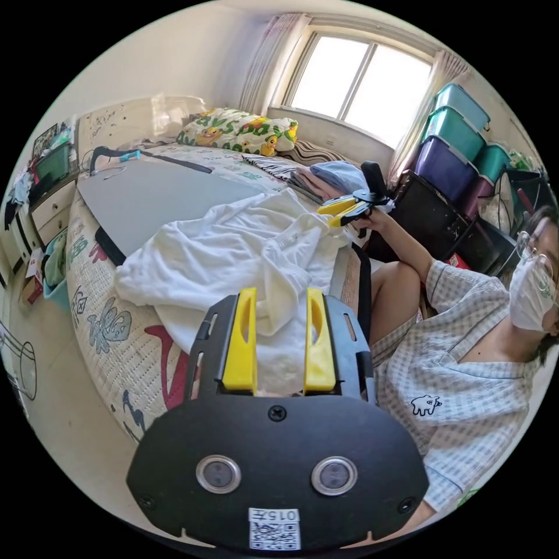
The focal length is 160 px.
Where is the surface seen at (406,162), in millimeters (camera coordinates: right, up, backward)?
(1097, 1067, -932)

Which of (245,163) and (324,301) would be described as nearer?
(324,301)

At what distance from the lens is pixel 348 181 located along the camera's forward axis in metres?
0.585

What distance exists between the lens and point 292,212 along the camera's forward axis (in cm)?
37.9

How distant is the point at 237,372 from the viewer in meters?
0.065

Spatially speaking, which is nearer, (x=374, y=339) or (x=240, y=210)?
(x=240, y=210)

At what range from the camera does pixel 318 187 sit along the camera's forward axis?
0.634 metres

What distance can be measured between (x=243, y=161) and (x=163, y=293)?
1.022 m

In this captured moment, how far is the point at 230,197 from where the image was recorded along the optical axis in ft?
1.523

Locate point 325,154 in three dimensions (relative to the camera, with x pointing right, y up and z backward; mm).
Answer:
(431, 1262, -1263)

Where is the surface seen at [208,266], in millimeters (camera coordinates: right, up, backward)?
(-106, 27, -226)

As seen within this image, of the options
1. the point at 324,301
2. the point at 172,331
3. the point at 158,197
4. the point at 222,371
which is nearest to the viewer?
the point at 222,371

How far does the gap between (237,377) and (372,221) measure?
47.6cm

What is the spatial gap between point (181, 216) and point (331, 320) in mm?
424

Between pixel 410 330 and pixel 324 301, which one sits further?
pixel 410 330

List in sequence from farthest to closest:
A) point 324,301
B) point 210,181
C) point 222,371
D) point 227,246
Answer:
point 210,181, point 227,246, point 324,301, point 222,371

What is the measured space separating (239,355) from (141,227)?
417mm

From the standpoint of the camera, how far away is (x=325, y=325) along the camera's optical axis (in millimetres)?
87

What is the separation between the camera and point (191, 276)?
204 mm

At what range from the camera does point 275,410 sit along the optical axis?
0.048 metres

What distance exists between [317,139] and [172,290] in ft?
7.094

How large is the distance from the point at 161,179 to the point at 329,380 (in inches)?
31.21

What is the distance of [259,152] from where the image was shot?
3.660 feet
